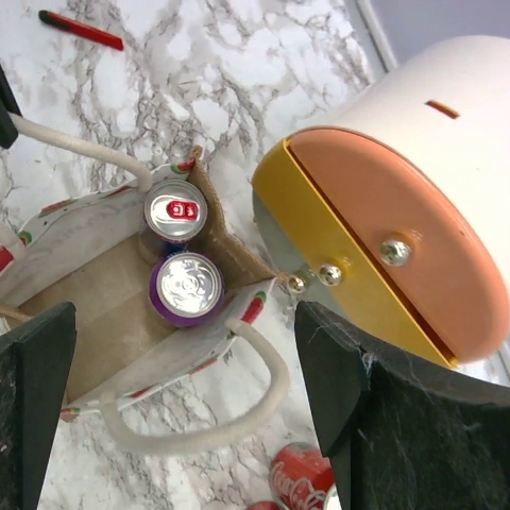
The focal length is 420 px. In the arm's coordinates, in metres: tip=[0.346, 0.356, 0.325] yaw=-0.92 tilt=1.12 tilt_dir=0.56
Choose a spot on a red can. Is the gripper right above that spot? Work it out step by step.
Red can: at (301, 475)
Spot straight below the gripper: (137, 340)
Gap right in the image ≈ 0.146 m
Gap up in the image ≈ -0.122 m
Image right, in the arm's axes = (cos(yaw), sin(yaw)) = (cos(-0.92), sin(-0.92)) = (0.606, -0.796)
Image up, in the arm's axes = (-sin(yaw), cos(yaw)) = (0.796, 0.606)
Move = gap right × image right + gap up × image up = 0.146 × (0.606, -0.796) + (-0.122) × (0.796, 0.606) = (-0.009, -0.190) m
Goal = tip + move = (0.346, 0.356) + (-0.009, -0.190) = (0.337, 0.166) m
Distance to move = √((-0.009)² + (-0.190)²) = 0.190 m
Lined up (within 0.02 m)? 0.190 ≥ 0.02, so no
